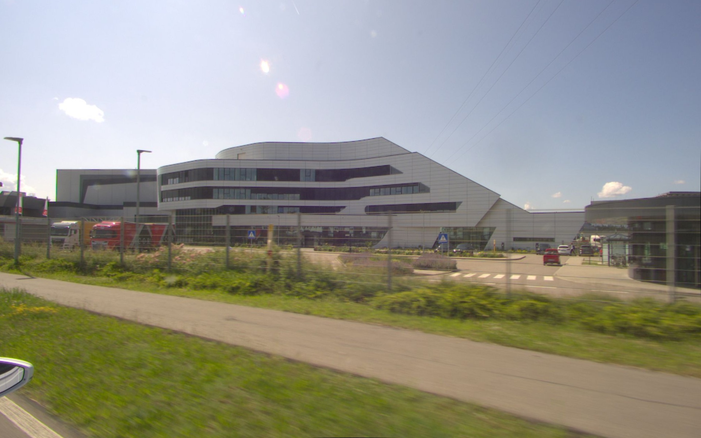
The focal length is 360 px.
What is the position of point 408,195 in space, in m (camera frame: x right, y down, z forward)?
(11.64, -5.84, 72.40)

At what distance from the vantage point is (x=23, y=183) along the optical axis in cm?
1492

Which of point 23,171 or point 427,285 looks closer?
point 427,285

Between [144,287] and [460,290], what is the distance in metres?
8.79

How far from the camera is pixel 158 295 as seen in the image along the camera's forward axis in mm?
8824

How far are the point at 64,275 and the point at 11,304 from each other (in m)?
6.58

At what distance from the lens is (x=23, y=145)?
14.9 meters

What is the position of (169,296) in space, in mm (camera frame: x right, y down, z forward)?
(-4381, 1651, 8674)

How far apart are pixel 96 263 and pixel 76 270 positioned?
83cm

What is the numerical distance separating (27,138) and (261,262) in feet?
41.8

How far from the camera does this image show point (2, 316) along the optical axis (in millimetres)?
5928

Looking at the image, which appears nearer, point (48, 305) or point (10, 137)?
point (48, 305)

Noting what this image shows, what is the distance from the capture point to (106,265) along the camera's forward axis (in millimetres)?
12934

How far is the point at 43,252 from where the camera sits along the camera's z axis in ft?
50.3

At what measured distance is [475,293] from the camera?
720cm

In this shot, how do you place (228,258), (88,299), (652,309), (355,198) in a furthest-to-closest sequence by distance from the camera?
(355,198) → (228,258) → (88,299) → (652,309)

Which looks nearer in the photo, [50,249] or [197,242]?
[197,242]

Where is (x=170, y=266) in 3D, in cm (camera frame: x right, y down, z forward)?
(-586, 126, 1162)

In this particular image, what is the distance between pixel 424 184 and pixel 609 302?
65121 mm

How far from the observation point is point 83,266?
13.8 metres

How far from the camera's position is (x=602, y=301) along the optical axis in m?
6.82

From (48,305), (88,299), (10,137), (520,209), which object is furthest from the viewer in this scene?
(520,209)

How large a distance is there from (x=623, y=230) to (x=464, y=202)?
2449 inches
